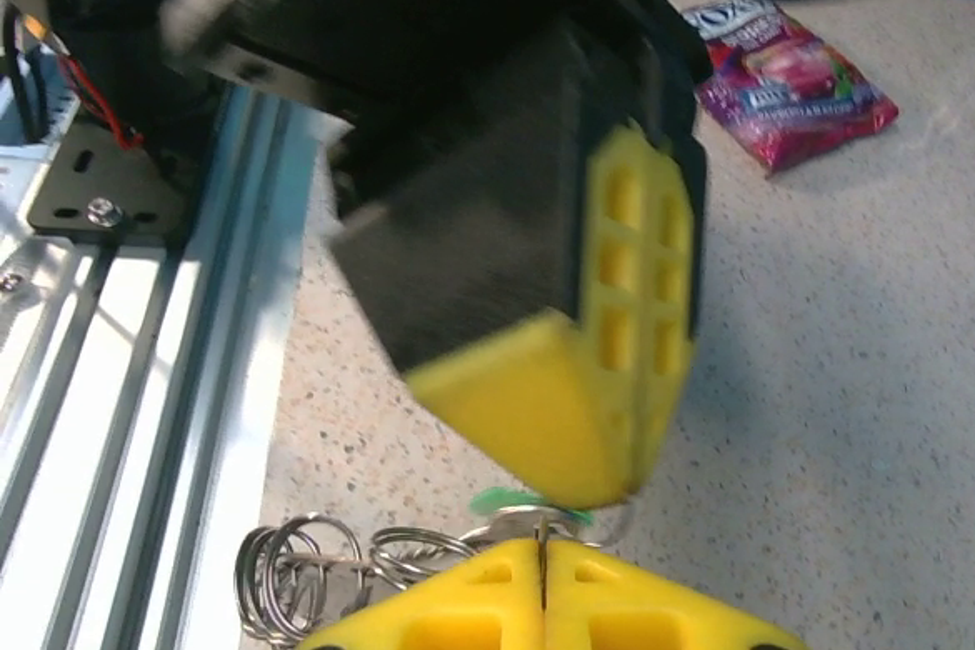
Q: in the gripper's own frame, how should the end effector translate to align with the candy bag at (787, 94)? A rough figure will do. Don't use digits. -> Right: sixteen centimetres, up: three centimetres.
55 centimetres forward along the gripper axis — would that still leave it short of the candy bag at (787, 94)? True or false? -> False.
